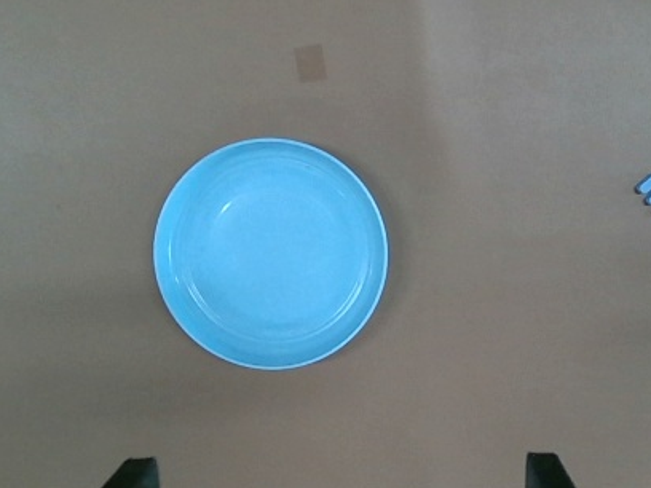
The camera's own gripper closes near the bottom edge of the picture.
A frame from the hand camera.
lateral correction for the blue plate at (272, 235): left
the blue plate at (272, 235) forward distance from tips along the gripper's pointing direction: 38.1 centimetres
